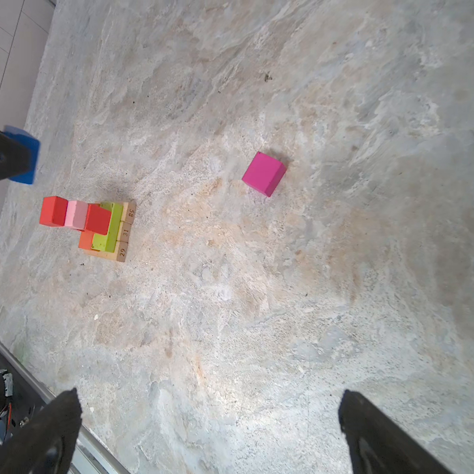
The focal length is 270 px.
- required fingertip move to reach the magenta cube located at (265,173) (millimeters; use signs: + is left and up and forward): -56, 40, 192
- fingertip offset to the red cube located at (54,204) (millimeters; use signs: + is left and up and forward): 170, 1, 233
